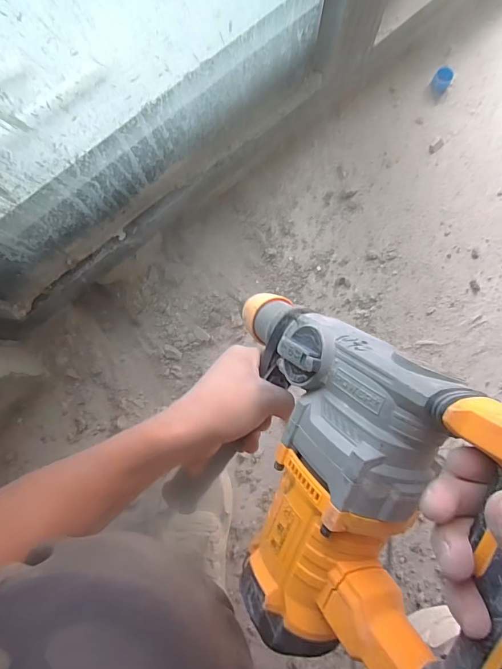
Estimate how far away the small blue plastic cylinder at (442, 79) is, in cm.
58.8
